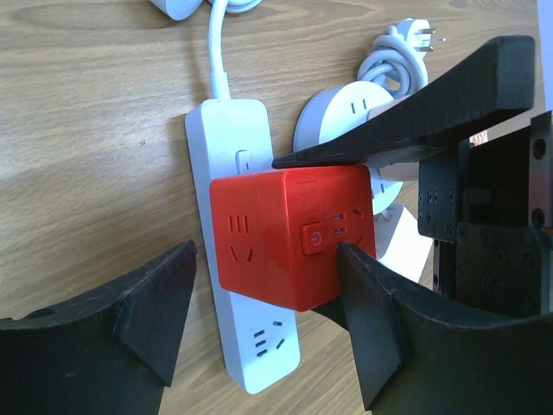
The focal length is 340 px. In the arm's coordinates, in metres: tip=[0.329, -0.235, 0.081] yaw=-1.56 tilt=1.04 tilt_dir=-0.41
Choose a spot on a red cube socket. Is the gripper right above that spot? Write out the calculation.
Red cube socket: pixel (258, 212)
Where the gripper would land: (265, 249)
Offset right in the image ≈ -0.005 m
Offset up in the image ≈ 0.016 m
Image right, in the arm's axes = (cos(yaw), sin(yaw)) = (cos(-1.56), sin(-1.56)) = (0.011, -1.000)
Image up, in the arm's axes = (-sin(yaw), cos(yaw)) = (1.000, 0.011)
Move = offset right × image right + offset up × image up = -0.005 × (0.011, -1.000) + 0.016 × (1.000, 0.011) = (0.016, 0.005) m
Goal = tip + move = (0.329, -0.235) + (0.016, 0.005) = (0.345, -0.230) m
Distance to move = √(0.016² + 0.005²) = 0.017 m
Lined up (within 0.02 m)? 0.017 < 0.02, so yes
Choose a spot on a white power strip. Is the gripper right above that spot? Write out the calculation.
White power strip: pixel (229, 130)
Where the gripper would land: (265, 249)
Offset right in the image ≈ 0.004 m
Offset up in the image ≈ 0.063 m
Image right, in the arm's axes = (cos(yaw), sin(yaw)) = (cos(-1.56), sin(-1.56)) = (0.011, -1.000)
Image up, in the arm's axes = (-sin(yaw), cos(yaw)) = (1.000, 0.011)
Move = offset right × image right + offset up × image up = 0.004 × (0.011, -1.000) + 0.063 × (1.000, 0.011) = (0.063, -0.003) m
Goal = tip + move = (0.329, -0.235) + (0.063, -0.003) = (0.392, -0.238) m
Distance to move = √(0.063² + (-0.003)²) = 0.063 m
Lined up (within 0.02 m)? 0.063 ≥ 0.02, so no
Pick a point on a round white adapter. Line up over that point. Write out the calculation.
Round white adapter: pixel (341, 117)
Where the gripper would land: (265, 249)
Offset right in the image ≈ 0.089 m
Offset up in the image ≈ 0.083 m
Image right, in the arm's axes = (cos(yaw), sin(yaw)) = (cos(-1.56), sin(-1.56)) = (0.011, -1.000)
Image up, in the arm's axes = (-sin(yaw), cos(yaw)) = (1.000, 0.011)
Move = offset right × image right + offset up × image up = 0.089 × (0.011, -1.000) + 0.083 × (1.000, 0.011) = (0.084, -0.088) m
Goal = tip + move = (0.329, -0.235) + (0.084, -0.088) = (0.413, -0.323) m
Distance to move = √(0.084² + (-0.088)²) = 0.122 m
Lined up before the move (within 0.02 m)? 0.122 ≥ 0.02, so no
